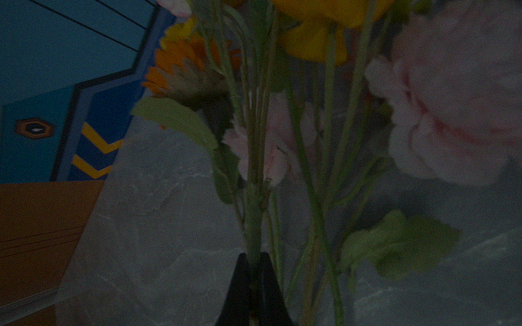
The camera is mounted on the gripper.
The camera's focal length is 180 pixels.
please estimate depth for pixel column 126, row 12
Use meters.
0.270 m
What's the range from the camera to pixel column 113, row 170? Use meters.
0.387 m
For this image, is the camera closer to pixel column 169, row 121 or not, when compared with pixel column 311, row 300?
no
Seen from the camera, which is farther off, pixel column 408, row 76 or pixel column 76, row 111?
pixel column 76, row 111
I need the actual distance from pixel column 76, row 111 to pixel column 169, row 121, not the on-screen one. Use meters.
0.292 m
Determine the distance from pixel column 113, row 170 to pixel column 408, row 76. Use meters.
0.481 m
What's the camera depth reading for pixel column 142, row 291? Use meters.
0.297 m
